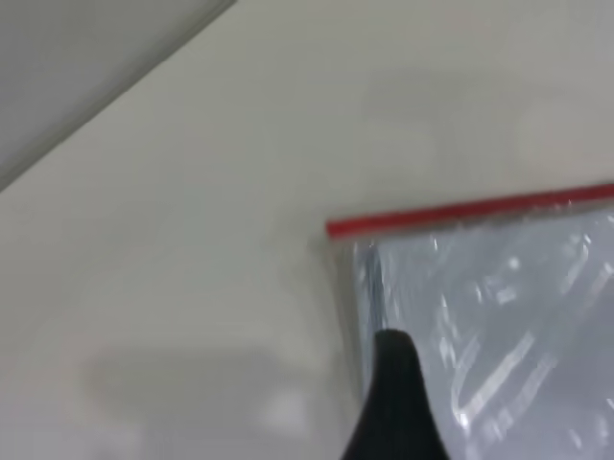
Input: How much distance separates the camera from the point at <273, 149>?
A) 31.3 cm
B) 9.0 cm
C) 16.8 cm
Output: A
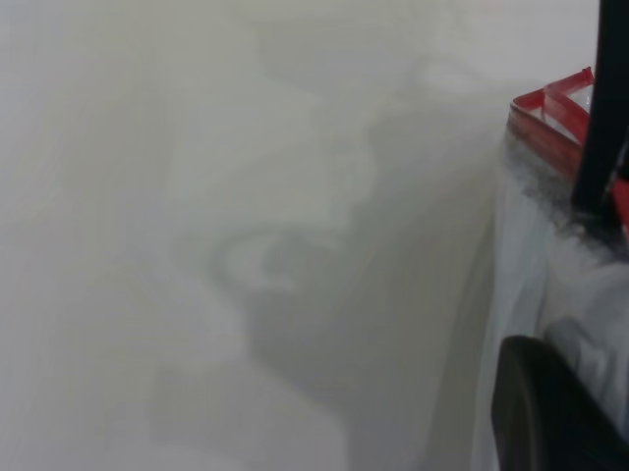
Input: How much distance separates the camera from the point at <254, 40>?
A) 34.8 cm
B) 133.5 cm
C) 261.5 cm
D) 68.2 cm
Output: A
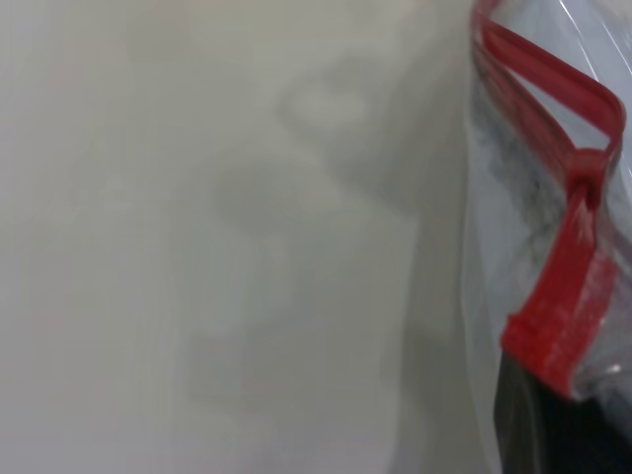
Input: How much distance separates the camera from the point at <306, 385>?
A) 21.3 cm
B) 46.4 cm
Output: A
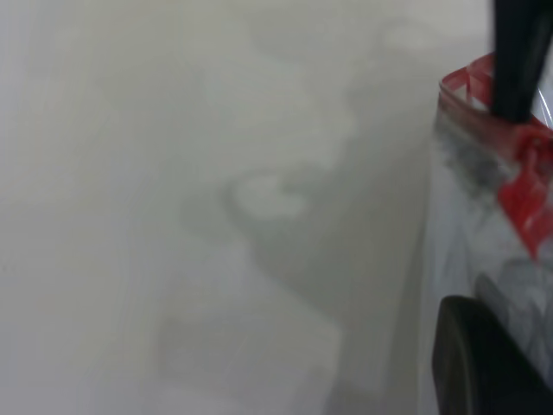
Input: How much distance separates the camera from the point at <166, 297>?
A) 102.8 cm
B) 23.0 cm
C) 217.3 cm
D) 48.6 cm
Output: B
